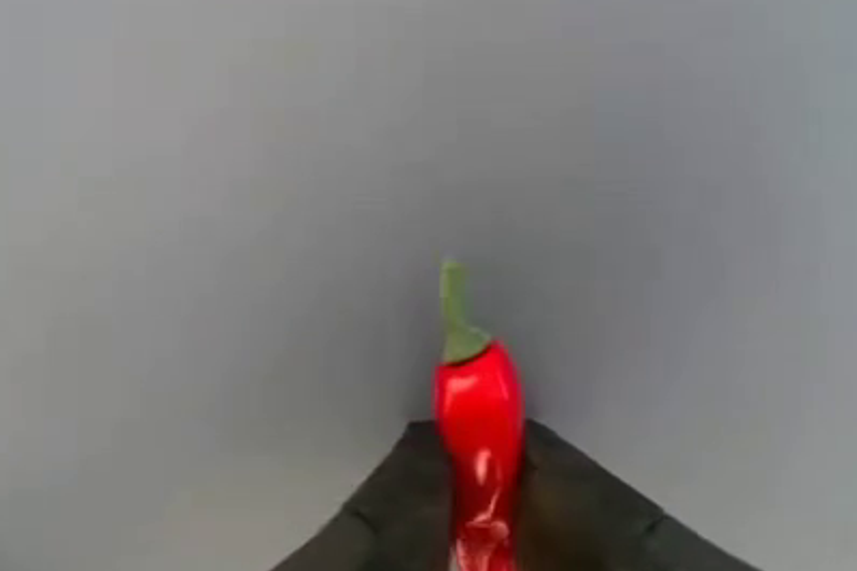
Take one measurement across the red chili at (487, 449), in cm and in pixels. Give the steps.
Physical size ≈ 1.0 cm
Edge pixels: (449, 450), (524, 449)
Apparent size = √((524 - 449)² + (450 - 449)²) = 75 px
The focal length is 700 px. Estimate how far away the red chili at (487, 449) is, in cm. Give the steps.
Distance from the camera = focal length × physical size / apparent size = 700 × 1.0 / 75 = 9.3 cm
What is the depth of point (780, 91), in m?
0.092
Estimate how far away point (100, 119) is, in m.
0.101
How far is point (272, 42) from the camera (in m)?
0.095
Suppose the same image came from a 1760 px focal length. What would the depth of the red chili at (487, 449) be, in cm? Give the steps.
Distance from the camera = focal length × physical size / apparent size = 1760 × 1.0 / 75 = 23.5 cm
